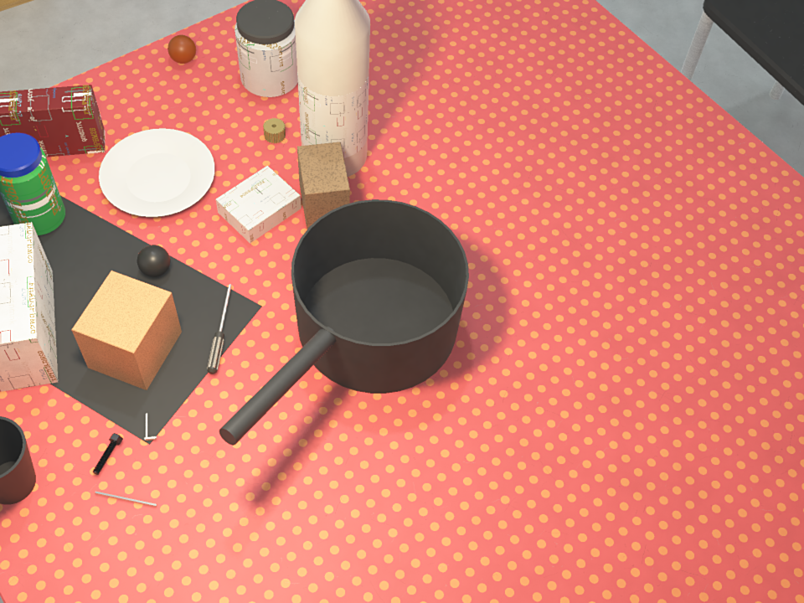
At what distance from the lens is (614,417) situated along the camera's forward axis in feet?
3.93

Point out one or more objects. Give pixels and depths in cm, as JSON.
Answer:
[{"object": "pot", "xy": [371, 299], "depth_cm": 126.8}, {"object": "ball", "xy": [182, 48], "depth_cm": 144.4}]

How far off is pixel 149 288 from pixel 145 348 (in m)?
0.07

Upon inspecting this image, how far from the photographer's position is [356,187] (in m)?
1.37

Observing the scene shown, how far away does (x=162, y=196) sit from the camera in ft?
4.39

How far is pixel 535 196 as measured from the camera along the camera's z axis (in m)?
1.37

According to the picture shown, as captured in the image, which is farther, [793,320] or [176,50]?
[176,50]

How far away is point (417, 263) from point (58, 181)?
486mm

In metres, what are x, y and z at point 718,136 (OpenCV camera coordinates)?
(0.444, -0.232, 1.447)

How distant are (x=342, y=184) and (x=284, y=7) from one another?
0.945 ft

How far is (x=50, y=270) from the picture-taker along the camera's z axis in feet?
4.13

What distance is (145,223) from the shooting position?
4.330ft

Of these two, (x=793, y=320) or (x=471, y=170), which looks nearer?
(x=793, y=320)

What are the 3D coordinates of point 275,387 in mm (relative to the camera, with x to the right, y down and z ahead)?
(-129, 88, 1052)

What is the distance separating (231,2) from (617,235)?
1.67 m

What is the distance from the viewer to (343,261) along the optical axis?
1.29m

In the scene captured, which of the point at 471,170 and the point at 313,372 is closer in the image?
the point at 313,372

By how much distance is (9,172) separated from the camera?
119.4 cm
